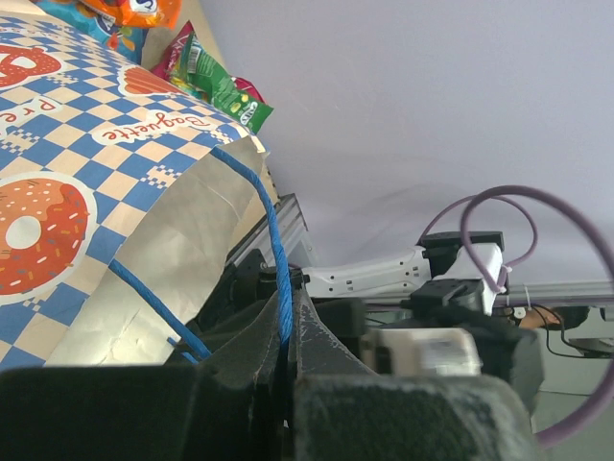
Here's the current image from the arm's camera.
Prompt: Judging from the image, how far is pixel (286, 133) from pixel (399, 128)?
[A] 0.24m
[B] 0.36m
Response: [A]

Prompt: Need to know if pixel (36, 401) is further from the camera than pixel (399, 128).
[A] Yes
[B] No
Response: [B]

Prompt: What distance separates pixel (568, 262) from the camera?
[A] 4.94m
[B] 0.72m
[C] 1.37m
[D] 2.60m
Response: [B]

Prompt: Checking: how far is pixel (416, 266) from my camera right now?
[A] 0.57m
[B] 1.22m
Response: [A]

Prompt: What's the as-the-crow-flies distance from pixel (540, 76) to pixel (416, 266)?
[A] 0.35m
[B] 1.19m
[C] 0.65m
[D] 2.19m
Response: [A]

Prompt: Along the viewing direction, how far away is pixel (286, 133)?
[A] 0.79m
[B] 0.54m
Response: [A]

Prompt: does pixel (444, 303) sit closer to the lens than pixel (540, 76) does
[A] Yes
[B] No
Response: [A]

